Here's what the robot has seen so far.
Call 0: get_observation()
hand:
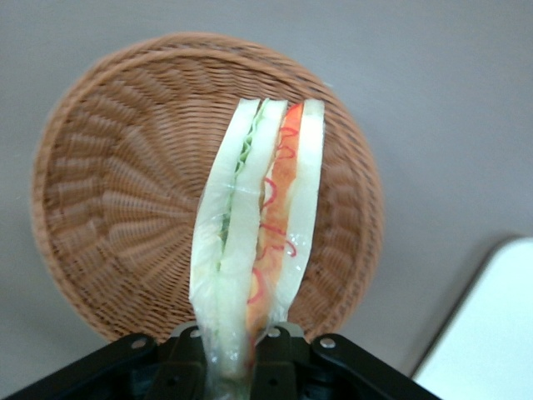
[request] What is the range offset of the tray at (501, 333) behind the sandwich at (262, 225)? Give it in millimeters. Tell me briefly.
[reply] Roughly 192 mm.
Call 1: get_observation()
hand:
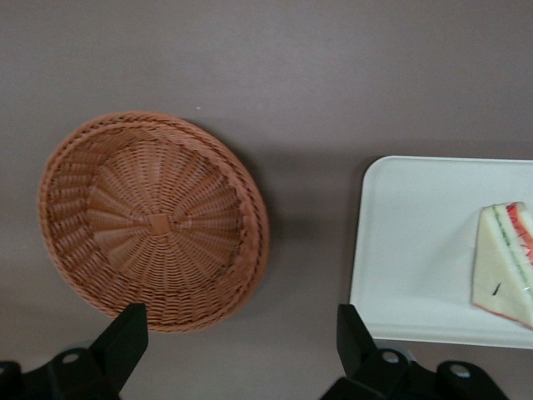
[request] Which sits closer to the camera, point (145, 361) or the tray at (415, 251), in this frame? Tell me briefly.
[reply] The tray at (415, 251), it seems.
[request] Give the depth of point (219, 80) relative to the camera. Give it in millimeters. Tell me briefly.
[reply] It's roughly 389 mm from the lens.
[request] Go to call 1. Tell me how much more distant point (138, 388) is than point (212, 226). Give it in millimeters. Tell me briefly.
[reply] About 117 mm further away.
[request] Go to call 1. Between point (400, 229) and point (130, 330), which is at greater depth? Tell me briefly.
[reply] The farther one is point (400, 229).
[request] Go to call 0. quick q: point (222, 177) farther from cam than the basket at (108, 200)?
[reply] No.
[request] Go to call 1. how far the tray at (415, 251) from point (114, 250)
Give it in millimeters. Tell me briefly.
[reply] Around 417 mm.
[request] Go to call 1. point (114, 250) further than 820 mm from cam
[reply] No.
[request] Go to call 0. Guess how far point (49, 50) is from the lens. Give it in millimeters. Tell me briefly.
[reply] Around 293 mm.
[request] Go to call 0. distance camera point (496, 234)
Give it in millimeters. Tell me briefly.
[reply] It's about 307 mm away.
